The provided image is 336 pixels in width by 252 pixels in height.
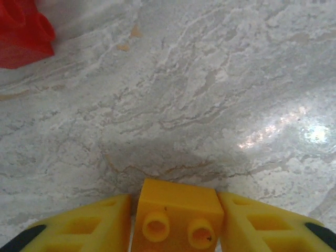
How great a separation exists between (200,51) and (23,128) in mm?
81

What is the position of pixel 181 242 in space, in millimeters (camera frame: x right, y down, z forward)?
(4, 42, 74)

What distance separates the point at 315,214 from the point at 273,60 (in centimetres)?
7.3

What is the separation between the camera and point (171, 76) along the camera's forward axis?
0.08 metres

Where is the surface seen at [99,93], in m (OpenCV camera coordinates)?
(-0.030, -0.013, 0.085)

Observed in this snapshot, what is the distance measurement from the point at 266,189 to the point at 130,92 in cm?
7.4

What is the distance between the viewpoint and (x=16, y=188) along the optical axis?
3.65 inches

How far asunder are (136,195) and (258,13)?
0.09 meters

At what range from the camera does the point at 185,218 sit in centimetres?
7.2

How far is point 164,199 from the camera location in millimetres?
75

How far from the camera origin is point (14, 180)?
9.2 centimetres

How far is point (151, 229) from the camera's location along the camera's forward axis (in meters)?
0.07

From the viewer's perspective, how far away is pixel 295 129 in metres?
0.09

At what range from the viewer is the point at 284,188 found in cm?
9.2

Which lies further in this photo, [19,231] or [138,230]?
[19,231]
